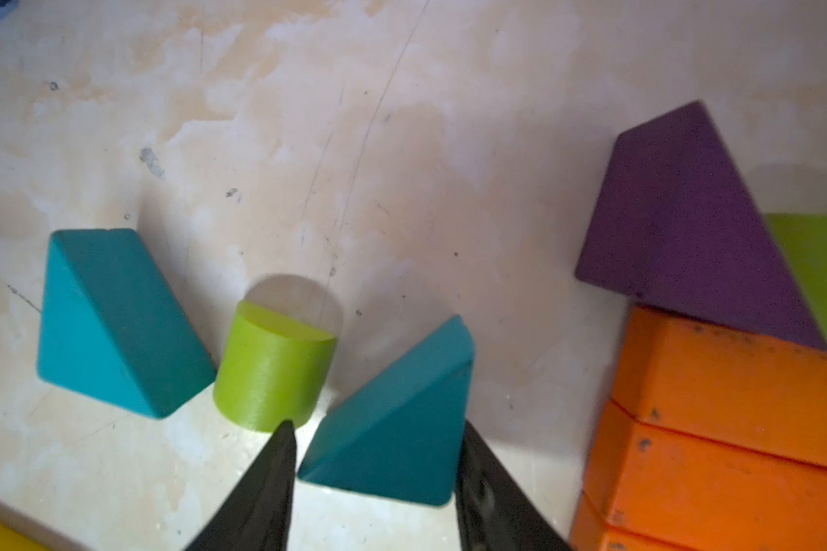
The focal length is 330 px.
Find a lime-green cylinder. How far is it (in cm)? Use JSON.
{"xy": [280, 352], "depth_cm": 9.9}
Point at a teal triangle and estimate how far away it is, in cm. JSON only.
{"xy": [120, 348], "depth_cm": 9.1}
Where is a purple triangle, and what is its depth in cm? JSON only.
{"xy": [679, 247], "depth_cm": 7.4}
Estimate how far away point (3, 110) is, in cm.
12.3
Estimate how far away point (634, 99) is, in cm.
9.8
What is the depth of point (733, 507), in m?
0.09
